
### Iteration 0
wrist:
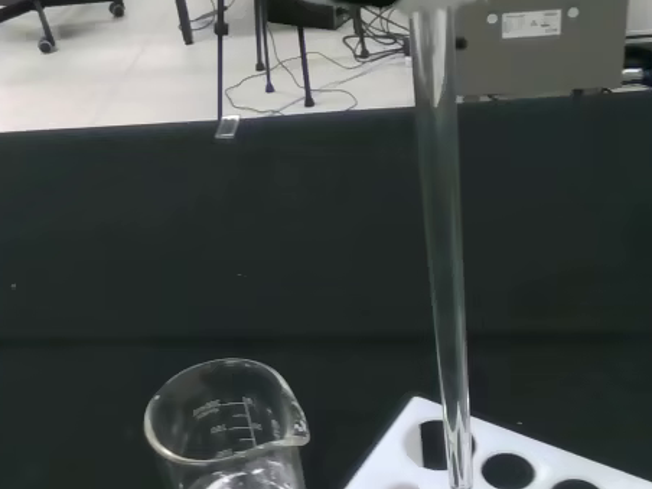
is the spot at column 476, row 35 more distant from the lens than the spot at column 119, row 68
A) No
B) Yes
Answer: A) No
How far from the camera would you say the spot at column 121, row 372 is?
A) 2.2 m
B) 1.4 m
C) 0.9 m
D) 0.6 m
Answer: D) 0.6 m

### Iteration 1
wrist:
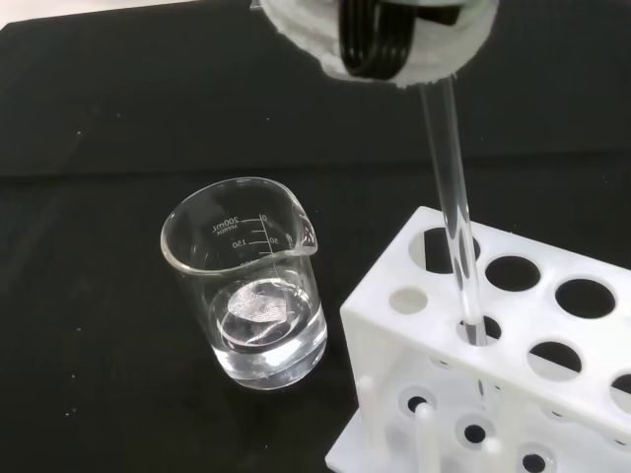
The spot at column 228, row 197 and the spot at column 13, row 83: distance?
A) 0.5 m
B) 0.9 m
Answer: A) 0.5 m
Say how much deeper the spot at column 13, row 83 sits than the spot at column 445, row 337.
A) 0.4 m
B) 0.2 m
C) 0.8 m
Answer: A) 0.4 m
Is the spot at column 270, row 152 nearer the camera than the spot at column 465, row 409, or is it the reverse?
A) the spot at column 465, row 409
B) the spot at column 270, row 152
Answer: A) the spot at column 465, row 409
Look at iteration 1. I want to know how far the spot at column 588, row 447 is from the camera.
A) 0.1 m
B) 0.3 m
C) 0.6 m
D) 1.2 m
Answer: B) 0.3 m
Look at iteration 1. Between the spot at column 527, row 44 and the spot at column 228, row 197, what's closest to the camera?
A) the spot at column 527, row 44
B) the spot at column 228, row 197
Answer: B) the spot at column 228, row 197
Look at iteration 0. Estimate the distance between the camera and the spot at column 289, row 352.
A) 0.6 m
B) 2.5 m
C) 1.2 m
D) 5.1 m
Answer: A) 0.6 m
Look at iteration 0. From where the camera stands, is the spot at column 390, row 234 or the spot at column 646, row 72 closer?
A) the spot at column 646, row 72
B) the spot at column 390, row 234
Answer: B) the spot at column 390, row 234
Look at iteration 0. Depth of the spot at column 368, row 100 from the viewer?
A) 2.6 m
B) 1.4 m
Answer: A) 2.6 m
